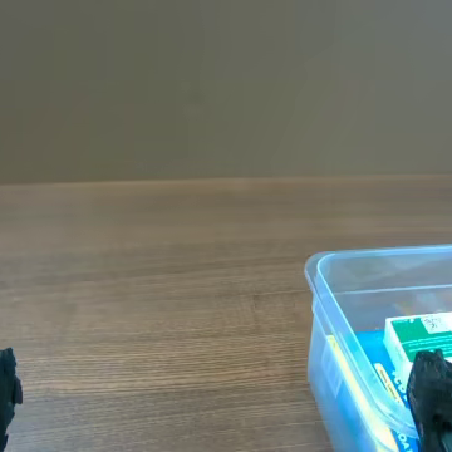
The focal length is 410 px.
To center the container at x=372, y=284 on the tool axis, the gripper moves 0.11 m right and 0.09 m down.
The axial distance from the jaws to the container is 0.17 m.
